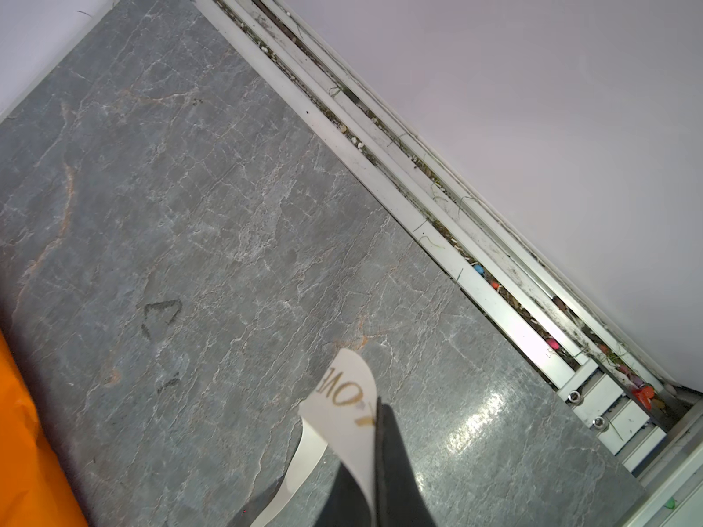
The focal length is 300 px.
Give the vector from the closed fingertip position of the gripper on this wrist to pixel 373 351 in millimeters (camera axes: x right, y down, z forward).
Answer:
(16, 30, 184)

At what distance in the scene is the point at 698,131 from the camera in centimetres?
10.9

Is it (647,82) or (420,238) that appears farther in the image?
(420,238)

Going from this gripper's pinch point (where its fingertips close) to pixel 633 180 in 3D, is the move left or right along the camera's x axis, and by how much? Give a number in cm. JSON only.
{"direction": "right", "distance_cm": 14.7}

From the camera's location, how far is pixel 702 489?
229mm

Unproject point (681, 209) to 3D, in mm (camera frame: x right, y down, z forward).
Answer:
(170, -26, 139)

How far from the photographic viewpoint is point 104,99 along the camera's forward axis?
350 millimetres

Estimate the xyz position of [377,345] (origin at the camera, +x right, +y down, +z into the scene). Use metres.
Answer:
(0.026, 0.072, 0.280)

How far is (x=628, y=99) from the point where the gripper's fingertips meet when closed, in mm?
167

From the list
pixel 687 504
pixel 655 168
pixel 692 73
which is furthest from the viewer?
pixel 687 504

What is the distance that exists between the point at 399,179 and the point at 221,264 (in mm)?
198

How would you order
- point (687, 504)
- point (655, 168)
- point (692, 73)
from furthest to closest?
point (687, 504), point (655, 168), point (692, 73)

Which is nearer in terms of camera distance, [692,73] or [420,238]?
[692,73]

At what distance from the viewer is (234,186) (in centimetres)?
31.5

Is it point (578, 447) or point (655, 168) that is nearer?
point (655, 168)

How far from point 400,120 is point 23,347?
46.0 centimetres

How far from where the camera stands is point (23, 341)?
343 mm

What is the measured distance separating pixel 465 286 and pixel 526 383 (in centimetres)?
9.4

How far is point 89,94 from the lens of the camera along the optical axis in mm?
353

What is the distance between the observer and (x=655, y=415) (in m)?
0.273

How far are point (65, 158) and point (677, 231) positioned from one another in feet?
1.789

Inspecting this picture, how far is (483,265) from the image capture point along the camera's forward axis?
285mm

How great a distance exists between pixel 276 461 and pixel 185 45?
0.421 m

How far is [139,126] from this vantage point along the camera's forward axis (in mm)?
339

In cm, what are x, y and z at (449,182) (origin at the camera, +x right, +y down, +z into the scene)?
(10.7, -8.2, 30.8)

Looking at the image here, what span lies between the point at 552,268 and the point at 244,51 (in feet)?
1.294

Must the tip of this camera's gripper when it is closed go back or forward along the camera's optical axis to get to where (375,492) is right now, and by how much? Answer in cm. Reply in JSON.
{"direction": "back", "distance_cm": 3.0}
